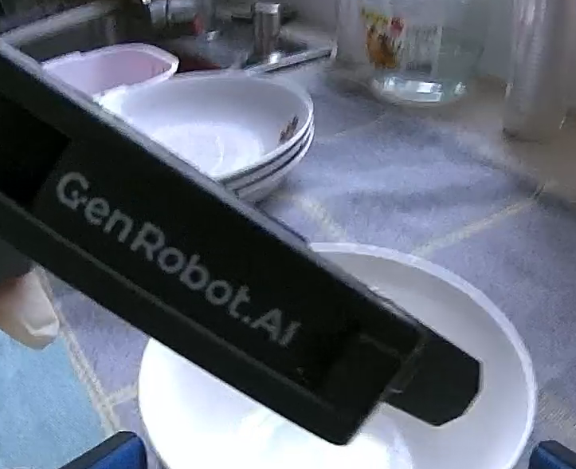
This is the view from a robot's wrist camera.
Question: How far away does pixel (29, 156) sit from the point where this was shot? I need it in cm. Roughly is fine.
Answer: Approx. 7 centimetres

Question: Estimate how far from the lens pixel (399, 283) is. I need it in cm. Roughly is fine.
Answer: Approx. 19 centimetres

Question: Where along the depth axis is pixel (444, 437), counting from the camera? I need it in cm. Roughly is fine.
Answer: Approx. 15 centimetres

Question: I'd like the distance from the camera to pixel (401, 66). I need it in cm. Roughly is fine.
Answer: Approx. 48 centimetres

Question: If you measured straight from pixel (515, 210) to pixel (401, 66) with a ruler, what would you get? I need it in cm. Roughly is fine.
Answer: Approx. 19 centimetres

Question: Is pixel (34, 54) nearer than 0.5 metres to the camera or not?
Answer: No

